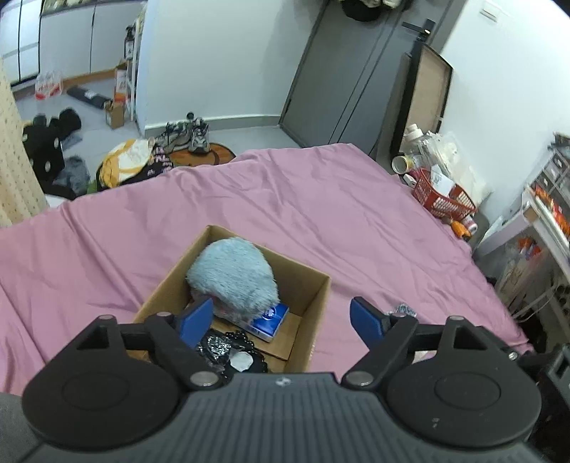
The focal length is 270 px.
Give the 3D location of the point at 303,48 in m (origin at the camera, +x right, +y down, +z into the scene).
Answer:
(0.119, -1.100, 1.247)

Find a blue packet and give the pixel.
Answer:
(269, 319)

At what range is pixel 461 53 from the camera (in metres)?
0.673

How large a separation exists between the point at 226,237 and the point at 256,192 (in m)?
0.193

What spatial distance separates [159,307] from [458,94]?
116.2 cm

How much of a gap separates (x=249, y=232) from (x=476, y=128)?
970 millimetres

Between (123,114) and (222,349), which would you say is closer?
(222,349)

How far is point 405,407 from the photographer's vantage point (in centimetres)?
4.7

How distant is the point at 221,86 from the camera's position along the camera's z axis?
3.963ft

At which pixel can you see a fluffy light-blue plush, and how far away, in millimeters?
(233, 276), 247 millimeters

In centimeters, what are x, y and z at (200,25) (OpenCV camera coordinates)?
(-37.3, -96.6, 87.2)

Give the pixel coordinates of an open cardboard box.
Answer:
(314, 310)

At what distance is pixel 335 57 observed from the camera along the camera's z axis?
3.780ft

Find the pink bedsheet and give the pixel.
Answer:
(285, 199)

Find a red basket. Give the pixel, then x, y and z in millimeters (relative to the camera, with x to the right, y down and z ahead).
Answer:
(442, 199), at (414, -100, 596)

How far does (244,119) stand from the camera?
1.460m

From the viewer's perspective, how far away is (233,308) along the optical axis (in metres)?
0.253

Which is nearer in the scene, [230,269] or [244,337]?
[230,269]

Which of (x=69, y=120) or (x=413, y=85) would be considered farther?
(x=69, y=120)

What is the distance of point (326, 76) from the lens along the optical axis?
124.3 centimetres

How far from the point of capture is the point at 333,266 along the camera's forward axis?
0.394 m

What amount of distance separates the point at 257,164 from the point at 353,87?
0.968 meters
